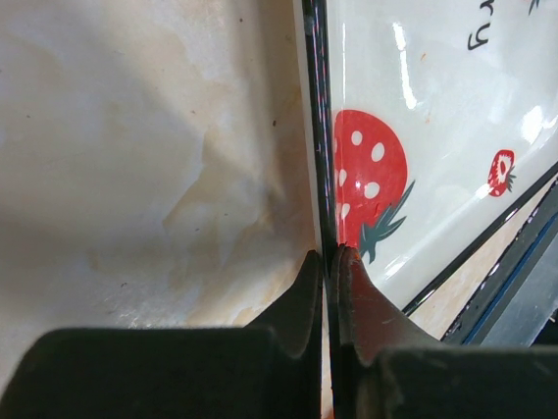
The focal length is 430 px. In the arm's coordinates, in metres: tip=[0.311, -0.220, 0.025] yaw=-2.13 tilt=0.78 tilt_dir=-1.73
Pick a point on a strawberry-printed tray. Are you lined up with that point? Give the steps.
Strawberry-printed tray: pixel (458, 56)
Spot straight below the gripper: (308, 240)
Error right in the picture ~ 0.077 m
Error up in the picture ~ 0.054 m
Picture right, in the arm's axes = (cos(yaw), sin(yaw)) = (cos(-2.13), sin(-2.13)) = (-0.531, -0.848)
Picture up, in the arm's axes = (-sin(yaw), cos(yaw)) = (0.848, -0.531)
Move = error right * picture right + error up * picture up = 0.077 * (-0.531, -0.848) + 0.054 * (0.848, -0.531) = (0.005, -0.094) m
New position = tip + move = (0.311, -0.220) + (0.005, -0.094) = (0.316, -0.314) m
Distance to move = sqrt(0.005**2 + (-0.094)**2) = 0.094 m
Lined up (within 0.02 m)? 0.094 >= 0.02, so no
